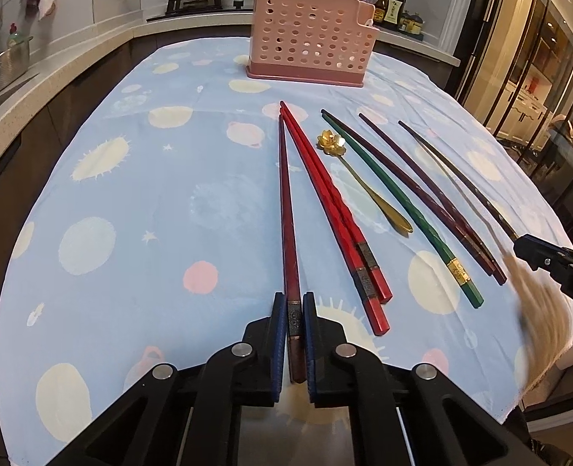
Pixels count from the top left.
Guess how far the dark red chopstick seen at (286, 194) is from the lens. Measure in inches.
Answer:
7.0
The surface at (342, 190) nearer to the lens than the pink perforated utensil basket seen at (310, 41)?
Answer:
Yes
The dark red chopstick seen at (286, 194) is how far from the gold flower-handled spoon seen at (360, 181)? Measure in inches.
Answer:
2.6
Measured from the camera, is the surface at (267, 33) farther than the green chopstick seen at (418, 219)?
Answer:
Yes
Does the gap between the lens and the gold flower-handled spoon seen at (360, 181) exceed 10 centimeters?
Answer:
Yes
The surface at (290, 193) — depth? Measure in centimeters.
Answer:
18.0
